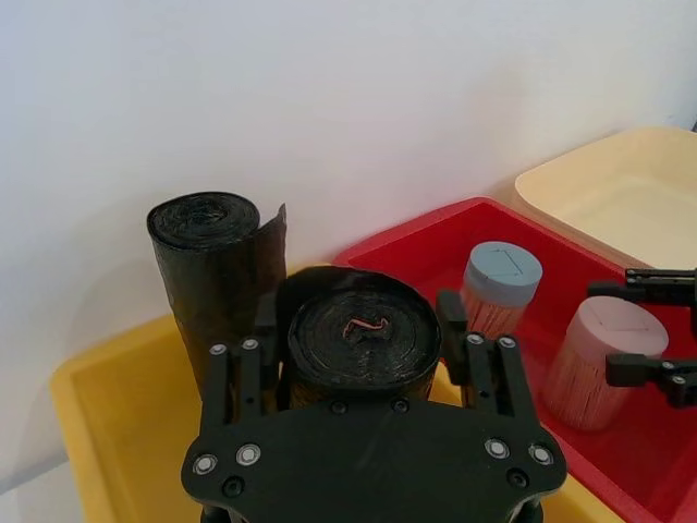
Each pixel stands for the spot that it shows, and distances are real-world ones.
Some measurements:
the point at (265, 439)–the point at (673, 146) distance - 680 mm
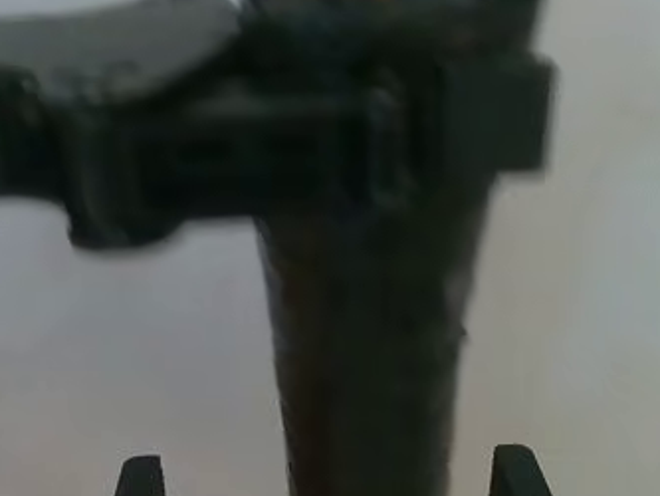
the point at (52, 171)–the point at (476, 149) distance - 66 mm
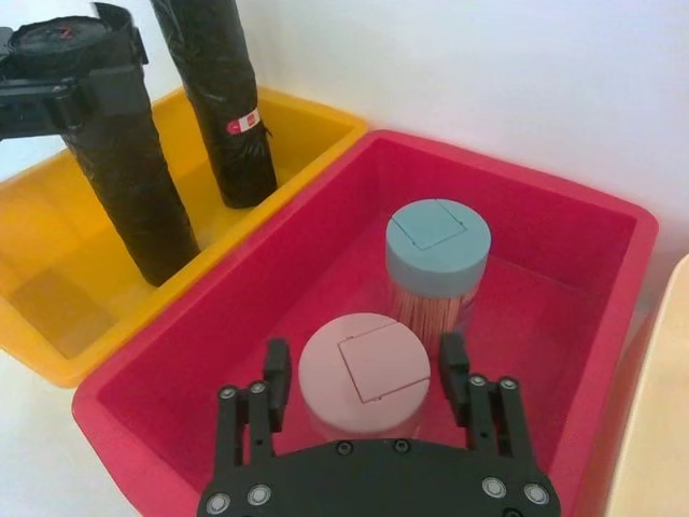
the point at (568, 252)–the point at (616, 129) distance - 71 mm
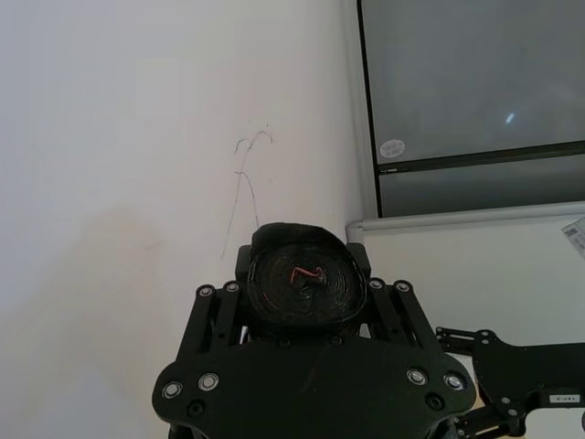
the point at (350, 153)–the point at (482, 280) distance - 512 mm
